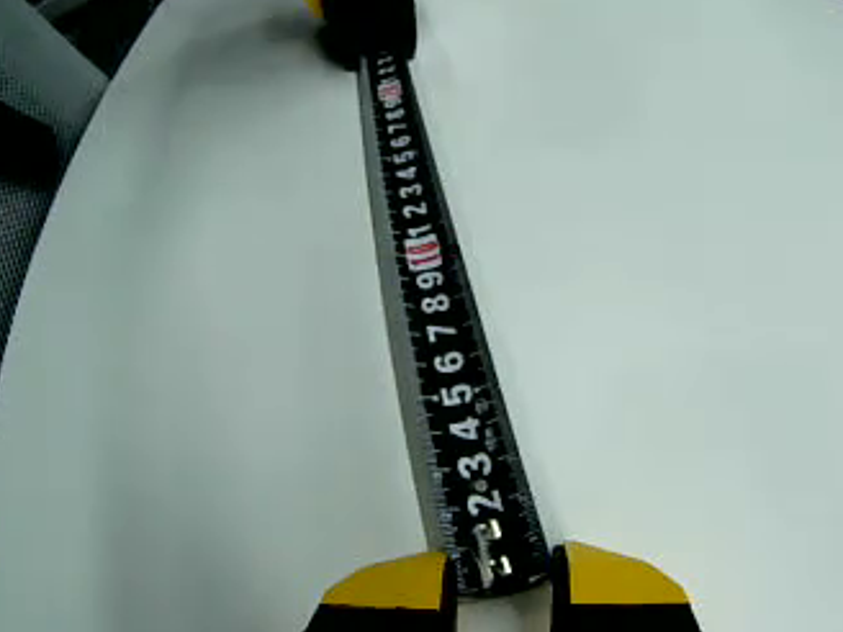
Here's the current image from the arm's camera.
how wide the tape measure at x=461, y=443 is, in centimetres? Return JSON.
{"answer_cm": 2.7}

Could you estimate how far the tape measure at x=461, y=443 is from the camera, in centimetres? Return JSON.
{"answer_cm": 13.9}

